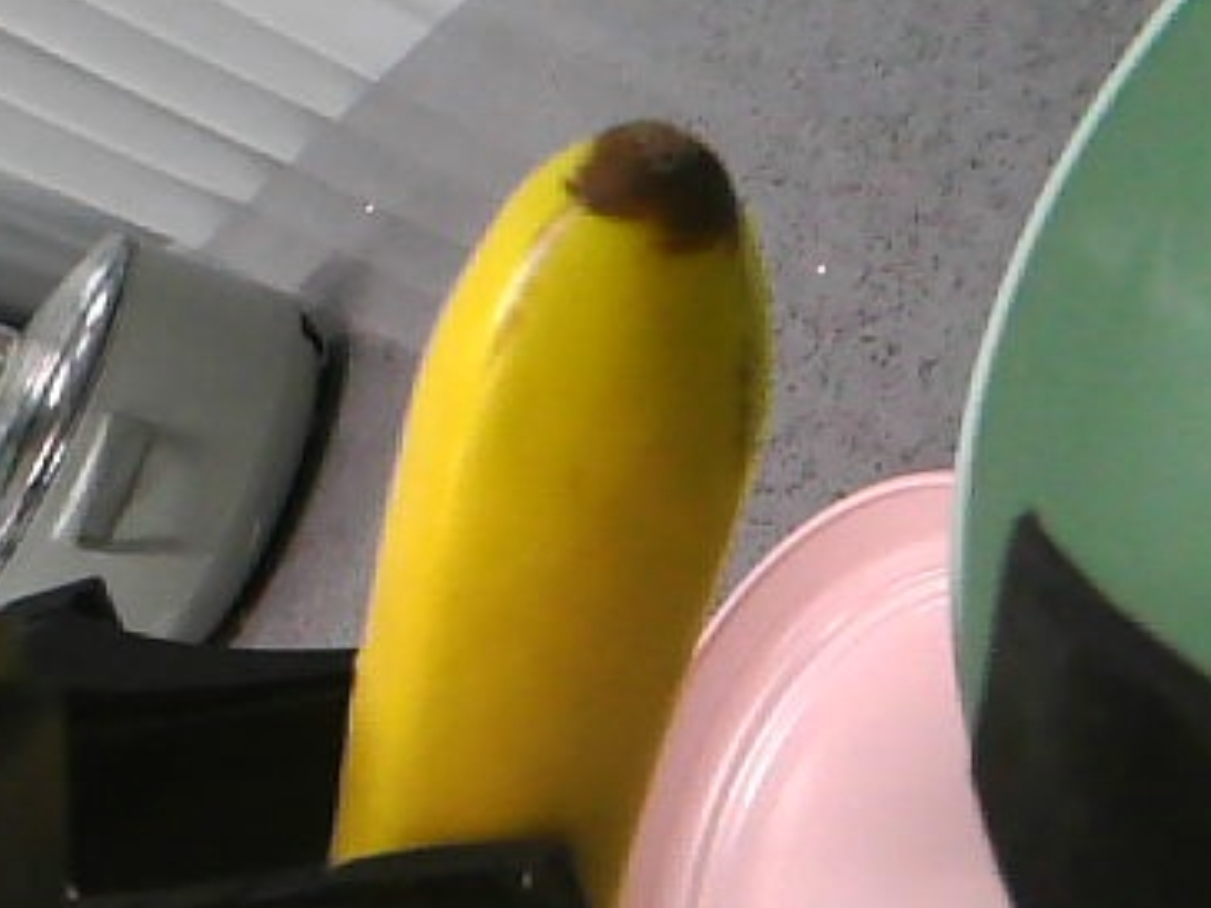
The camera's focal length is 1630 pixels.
Operator: How much jaw opening does the banana require? I need it in inches.
Robot: 1.4 inches
Operator: How far away does the banana sit from the point where this was shot? I need it in inches.
Robot: 6.2 inches
